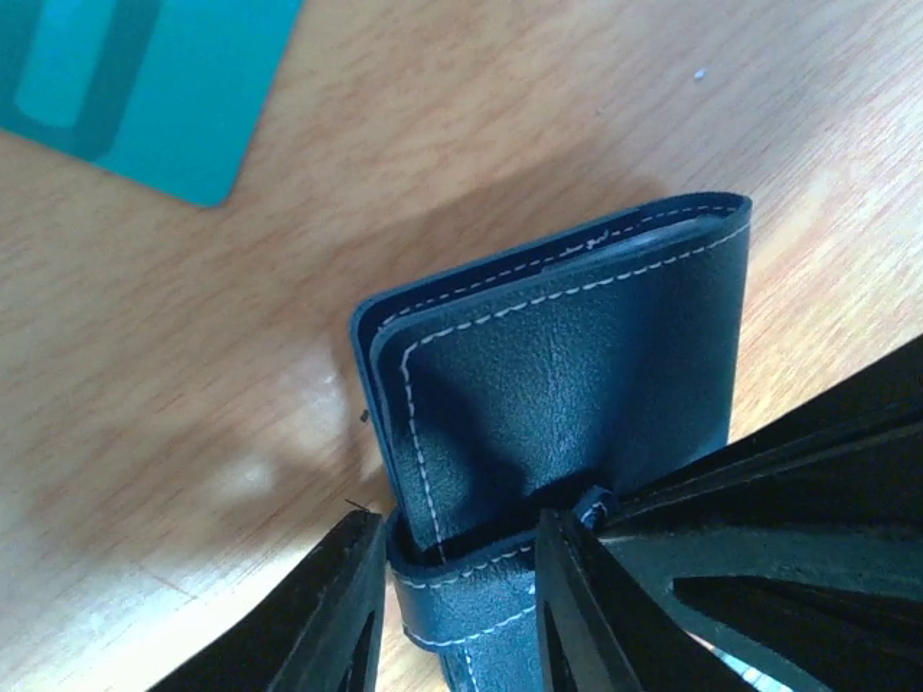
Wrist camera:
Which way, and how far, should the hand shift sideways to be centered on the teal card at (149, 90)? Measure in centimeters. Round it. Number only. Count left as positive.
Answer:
4
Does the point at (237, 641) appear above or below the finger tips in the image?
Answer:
below
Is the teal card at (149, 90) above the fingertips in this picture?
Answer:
yes
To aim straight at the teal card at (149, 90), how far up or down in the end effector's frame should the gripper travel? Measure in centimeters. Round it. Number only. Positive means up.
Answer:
7
